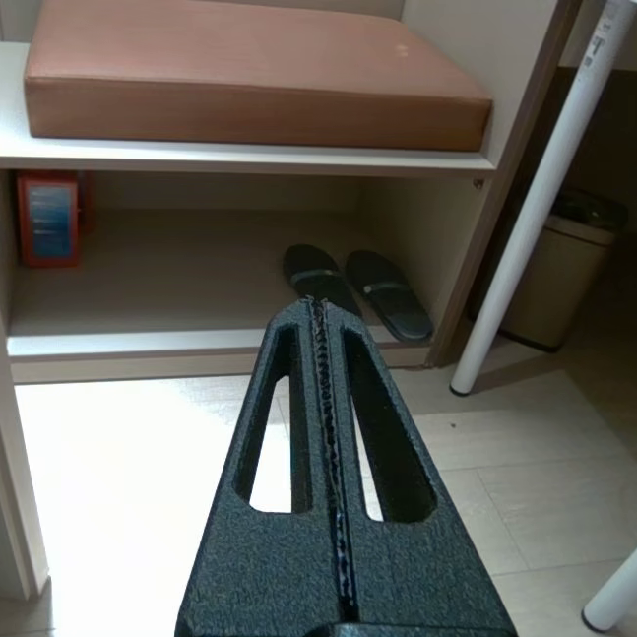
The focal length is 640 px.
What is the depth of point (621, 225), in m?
1.163
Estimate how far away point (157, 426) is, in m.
1.061
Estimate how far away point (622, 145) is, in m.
1.589
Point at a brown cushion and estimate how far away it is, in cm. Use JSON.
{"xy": [152, 70], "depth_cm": 88.2}
